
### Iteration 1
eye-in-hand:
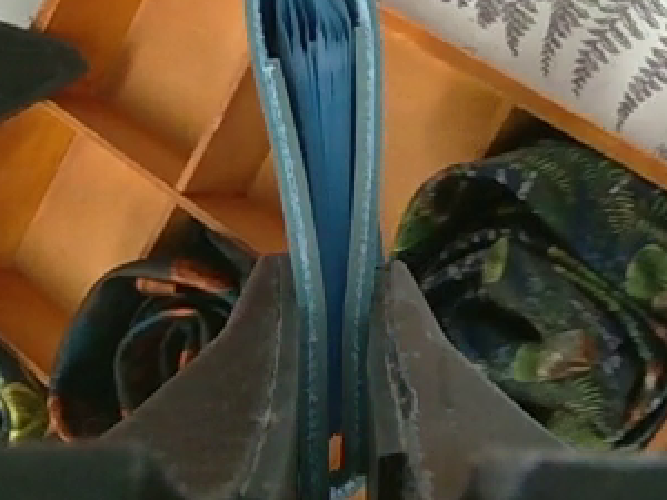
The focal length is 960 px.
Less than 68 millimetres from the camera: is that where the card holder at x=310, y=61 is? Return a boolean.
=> false
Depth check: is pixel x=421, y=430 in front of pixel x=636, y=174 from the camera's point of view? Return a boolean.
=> true

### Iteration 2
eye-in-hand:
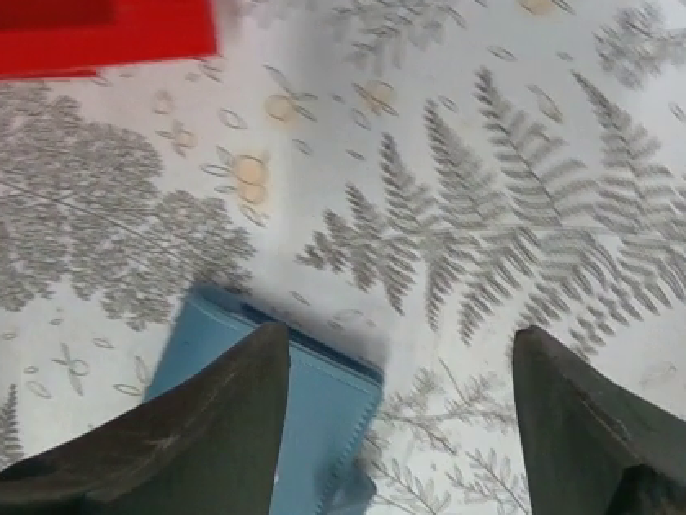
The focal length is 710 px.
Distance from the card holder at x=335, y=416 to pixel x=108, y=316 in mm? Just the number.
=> 95
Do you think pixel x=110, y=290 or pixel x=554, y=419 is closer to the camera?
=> pixel x=554, y=419
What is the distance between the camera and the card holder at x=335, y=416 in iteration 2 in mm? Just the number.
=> 240
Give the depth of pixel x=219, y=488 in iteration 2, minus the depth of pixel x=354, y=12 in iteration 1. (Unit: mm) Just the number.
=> -28
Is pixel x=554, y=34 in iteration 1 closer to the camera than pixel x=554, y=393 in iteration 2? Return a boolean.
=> false
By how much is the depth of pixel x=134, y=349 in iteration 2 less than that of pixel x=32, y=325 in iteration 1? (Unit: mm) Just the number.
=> 98
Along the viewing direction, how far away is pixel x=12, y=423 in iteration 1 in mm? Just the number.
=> 337
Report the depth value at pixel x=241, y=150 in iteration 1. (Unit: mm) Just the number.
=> 347
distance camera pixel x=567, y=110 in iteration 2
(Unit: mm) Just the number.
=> 220
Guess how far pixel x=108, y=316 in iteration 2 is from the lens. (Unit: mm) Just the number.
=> 271
